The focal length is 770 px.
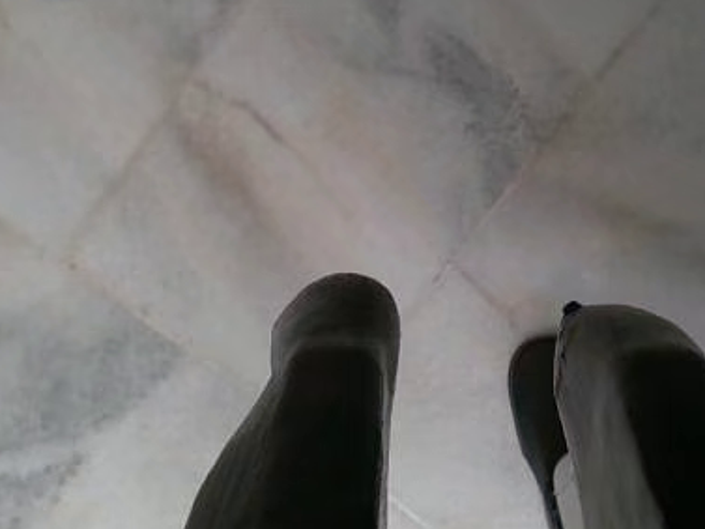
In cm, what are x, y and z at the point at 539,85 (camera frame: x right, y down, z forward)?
(16.0, -15.4, 63.6)

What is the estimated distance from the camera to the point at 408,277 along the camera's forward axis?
663 mm

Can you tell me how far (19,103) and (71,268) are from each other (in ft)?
0.516

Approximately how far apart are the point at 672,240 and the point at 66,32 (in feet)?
1.857

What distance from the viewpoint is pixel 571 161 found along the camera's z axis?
63.5cm

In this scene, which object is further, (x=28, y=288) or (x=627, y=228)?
(x=28, y=288)

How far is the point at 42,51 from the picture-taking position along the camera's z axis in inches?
27.76

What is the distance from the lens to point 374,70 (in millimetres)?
659

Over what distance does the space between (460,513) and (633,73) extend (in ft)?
1.328

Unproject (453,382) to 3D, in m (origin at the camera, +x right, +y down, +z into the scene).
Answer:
(0.089, 0.101, 0.660)

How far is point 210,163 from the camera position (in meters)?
0.685

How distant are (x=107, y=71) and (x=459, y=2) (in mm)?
319

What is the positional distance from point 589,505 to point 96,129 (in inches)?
26.90

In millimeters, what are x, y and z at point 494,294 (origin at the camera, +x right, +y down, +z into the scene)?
(123, 25, 651)

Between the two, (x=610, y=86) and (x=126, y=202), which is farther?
(x=126, y=202)

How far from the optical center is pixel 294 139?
67.3 cm

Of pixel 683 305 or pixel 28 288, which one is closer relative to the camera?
pixel 683 305

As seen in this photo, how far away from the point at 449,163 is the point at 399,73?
0.090m

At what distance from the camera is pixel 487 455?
657 millimetres

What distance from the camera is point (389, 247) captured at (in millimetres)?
664

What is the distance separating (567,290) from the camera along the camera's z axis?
64.1 cm
